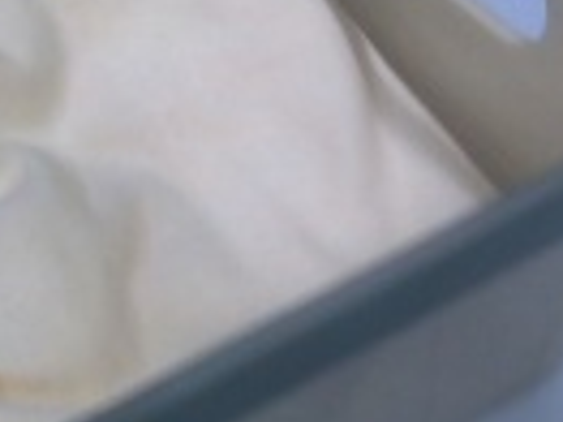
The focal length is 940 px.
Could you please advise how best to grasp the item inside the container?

Gently pinch a raised fold

Who's closer to the camera, the cloth at column 88, row 148 or the spot at column 453, row 398?

The spot at column 453, row 398 is in front.

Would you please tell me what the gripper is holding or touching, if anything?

Nothing that can be seen; no gripper is in view

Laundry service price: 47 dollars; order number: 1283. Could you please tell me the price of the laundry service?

The laundry service costs 47 dollars.

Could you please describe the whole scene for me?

This is a blurry close-up of soft, cream-coloured fabric lying loosely inside a container. The container has greyish sides and a dark blue-grey rim running diagonally across the lower part of the photo. Small patches of pale blue show at the top right and bottom right corners.

Can you tell how far the spot at column 2, row 66 is from the camera?

I'd say 27.2 cm.

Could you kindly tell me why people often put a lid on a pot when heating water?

A lid keeps the heat in, so the water boils sooner.

